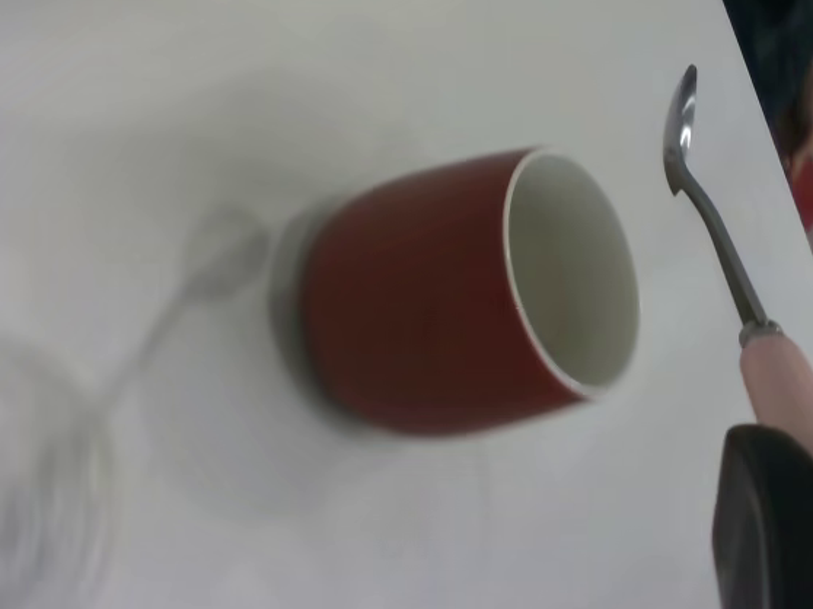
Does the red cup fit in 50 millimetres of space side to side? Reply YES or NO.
NO

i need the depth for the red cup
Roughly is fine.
Approximately 250 millimetres

